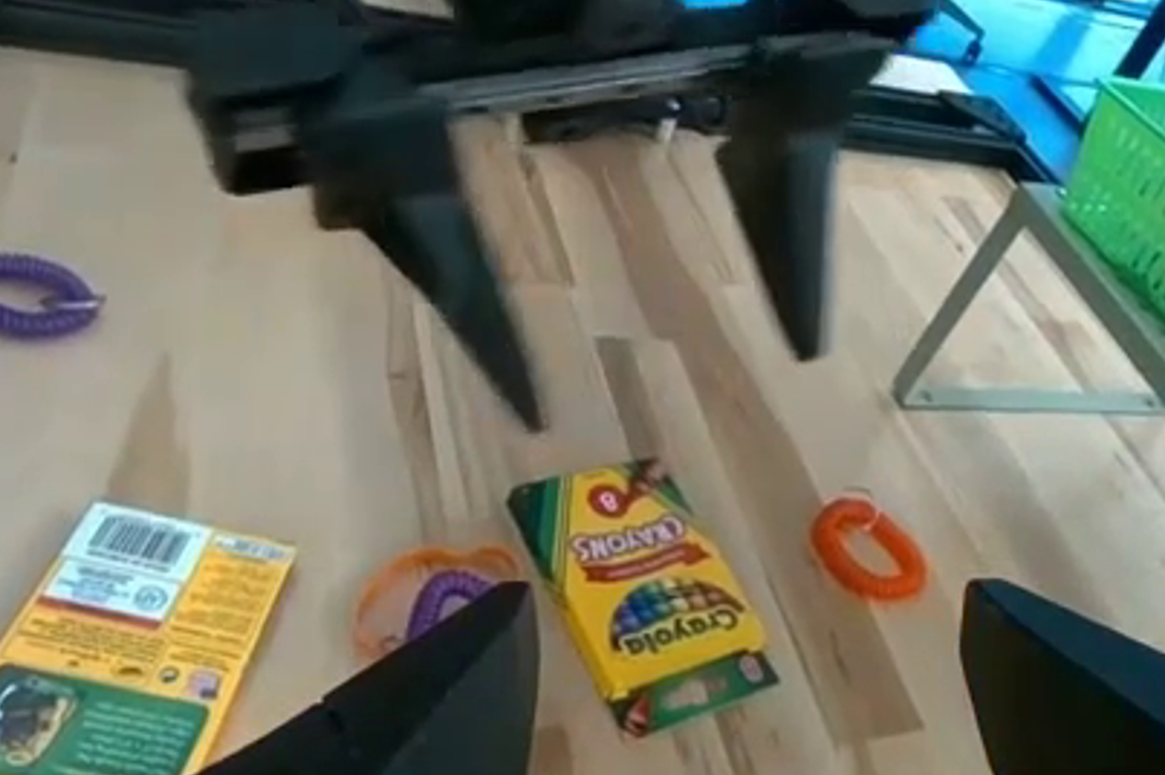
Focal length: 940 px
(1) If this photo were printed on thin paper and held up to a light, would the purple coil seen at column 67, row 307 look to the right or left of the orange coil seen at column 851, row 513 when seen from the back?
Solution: right
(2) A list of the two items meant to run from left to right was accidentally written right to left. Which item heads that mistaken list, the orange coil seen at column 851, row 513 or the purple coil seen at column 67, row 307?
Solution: the orange coil
